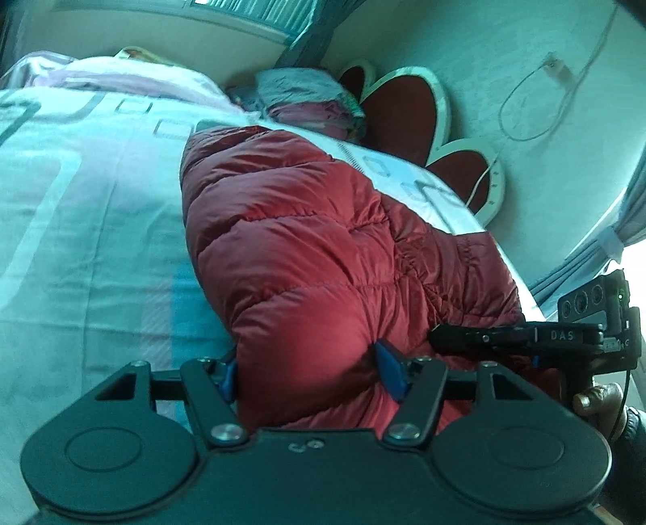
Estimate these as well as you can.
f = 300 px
Relative to the camera, the bed seen at (81, 242) sits at a depth of 19.7cm.
From the camera, the point at (439, 142) is more distant than the point at (121, 164) by 88.1cm.
In camera coordinates, the point at (252, 53) has a depth of 142.2cm.
The real-world distance between the bed seen at (81, 242) and the point at (110, 154) is approximately 14.8cm.
Depth comparison of the point at (317, 337) and the point at (535, 146): the farther is the point at (535, 146).
Judging by eye, the point at (160, 206) is 27.5cm from the camera.
